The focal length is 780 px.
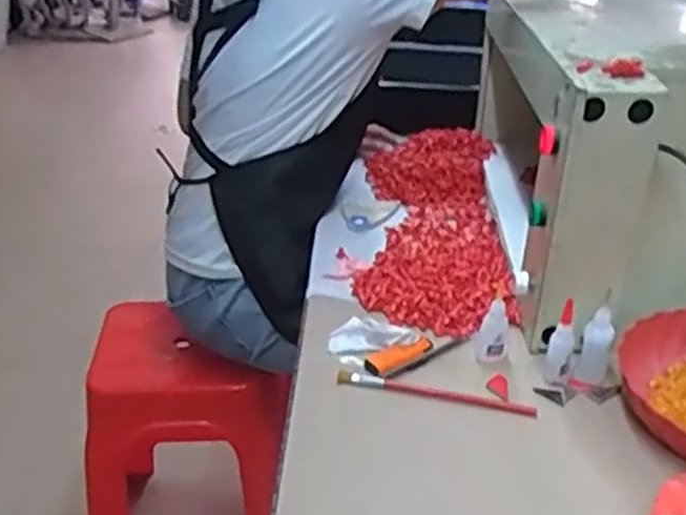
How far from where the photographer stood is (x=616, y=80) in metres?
0.746

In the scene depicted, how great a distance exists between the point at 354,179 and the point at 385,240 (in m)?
0.224

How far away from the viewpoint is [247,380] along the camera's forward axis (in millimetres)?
1245

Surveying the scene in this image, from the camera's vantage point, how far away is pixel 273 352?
1.158 metres

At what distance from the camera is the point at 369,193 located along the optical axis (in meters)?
1.241

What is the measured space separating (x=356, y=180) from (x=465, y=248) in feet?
0.956

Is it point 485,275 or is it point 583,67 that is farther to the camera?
point 485,275

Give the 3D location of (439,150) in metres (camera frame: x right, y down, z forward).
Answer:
(0.162, -0.174, 1.333)

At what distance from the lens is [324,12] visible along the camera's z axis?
3.664 ft

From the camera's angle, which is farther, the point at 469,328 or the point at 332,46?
the point at 332,46

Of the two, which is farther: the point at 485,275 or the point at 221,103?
the point at 221,103

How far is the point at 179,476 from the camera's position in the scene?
168.3cm

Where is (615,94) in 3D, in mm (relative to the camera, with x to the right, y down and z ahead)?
(249, -147, 731)

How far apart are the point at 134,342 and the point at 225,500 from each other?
49.3 centimetres

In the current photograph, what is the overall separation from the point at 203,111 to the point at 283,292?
0.955ft

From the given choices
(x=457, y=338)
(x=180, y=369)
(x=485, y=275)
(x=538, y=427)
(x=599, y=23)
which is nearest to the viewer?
(x=538, y=427)

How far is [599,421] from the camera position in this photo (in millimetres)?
770

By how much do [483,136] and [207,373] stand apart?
2.148 feet

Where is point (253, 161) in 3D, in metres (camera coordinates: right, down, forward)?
(-0.127, -0.133, 1.136)

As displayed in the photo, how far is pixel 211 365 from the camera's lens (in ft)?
4.149

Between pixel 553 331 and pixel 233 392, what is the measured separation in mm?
617

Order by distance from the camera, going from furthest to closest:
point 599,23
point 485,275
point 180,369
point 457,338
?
1. point 180,369
2. point 599,23
3. point 485,275
4. point 457,338

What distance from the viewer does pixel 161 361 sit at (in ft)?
4.152
